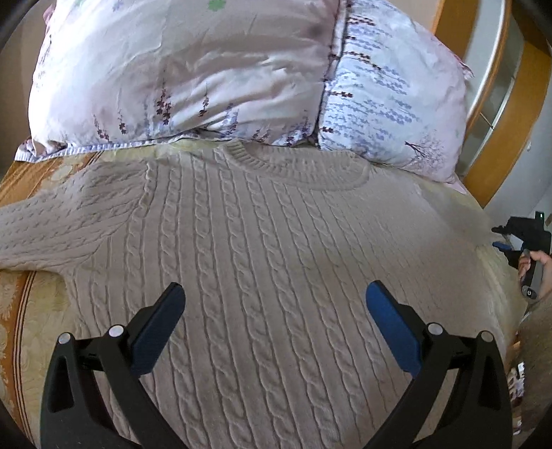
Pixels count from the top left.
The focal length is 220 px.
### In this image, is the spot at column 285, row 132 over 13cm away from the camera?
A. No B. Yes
B

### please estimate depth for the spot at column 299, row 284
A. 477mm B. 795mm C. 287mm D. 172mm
D

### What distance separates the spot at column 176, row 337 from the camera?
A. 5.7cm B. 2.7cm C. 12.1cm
C

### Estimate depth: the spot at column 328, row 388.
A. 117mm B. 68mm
A

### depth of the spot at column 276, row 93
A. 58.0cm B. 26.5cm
B

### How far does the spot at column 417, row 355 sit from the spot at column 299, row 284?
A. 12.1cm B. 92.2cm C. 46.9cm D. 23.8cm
A

